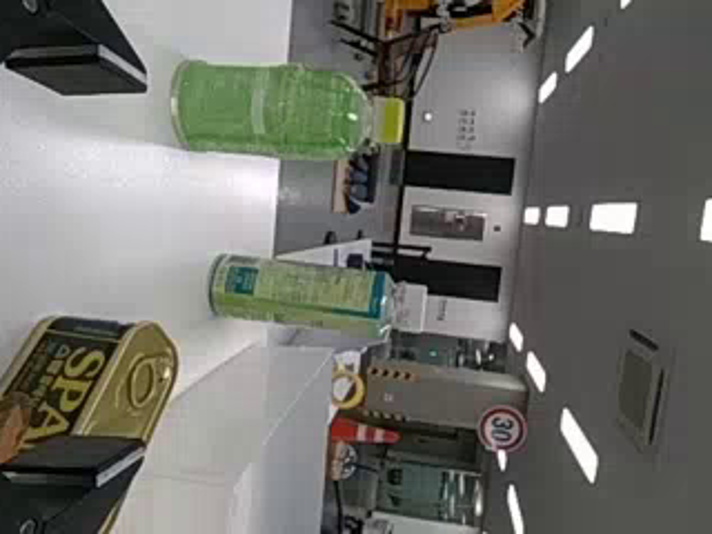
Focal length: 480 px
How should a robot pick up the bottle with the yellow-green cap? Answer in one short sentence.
Grip it gently around the middle and keep it upright so the plastic isn't crushed.

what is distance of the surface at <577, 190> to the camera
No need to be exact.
6.4 m

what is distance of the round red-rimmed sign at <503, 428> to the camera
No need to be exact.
4.6 m

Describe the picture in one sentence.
A sideways view shows gripper jaws near a metal can on a white table, with two bottles of green liquid close by and a large indoor workspace behind.

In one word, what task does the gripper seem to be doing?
Grasping

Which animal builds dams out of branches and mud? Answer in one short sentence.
Beavers build dams out of branches and mud.

